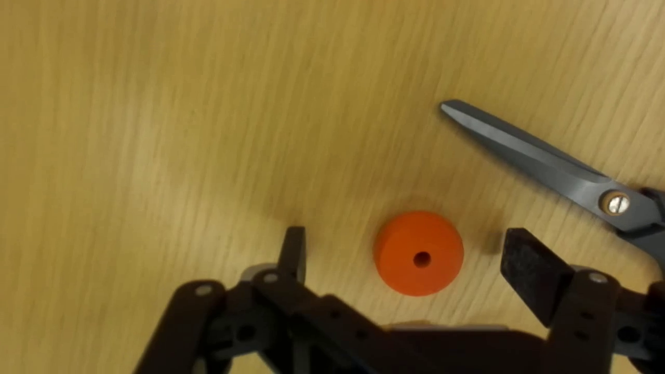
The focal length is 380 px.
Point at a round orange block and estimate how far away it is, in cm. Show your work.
Location: (418, 246)
Edge pixels: (375, 264), (462, 242)
Size in pixels = sqrt((462 - 375)^2 + (264 - 242)^2) = 90 px
Physical size: about 3.6 cm
Distance from the camera = focal length * physical size / size in pixels = 380 * 3.6 / 90 = 15.2 cm
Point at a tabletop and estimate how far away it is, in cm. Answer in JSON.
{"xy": [182, 130], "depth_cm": 14.5}
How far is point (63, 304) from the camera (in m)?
0.168
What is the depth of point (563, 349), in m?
0.079
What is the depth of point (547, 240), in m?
0.166
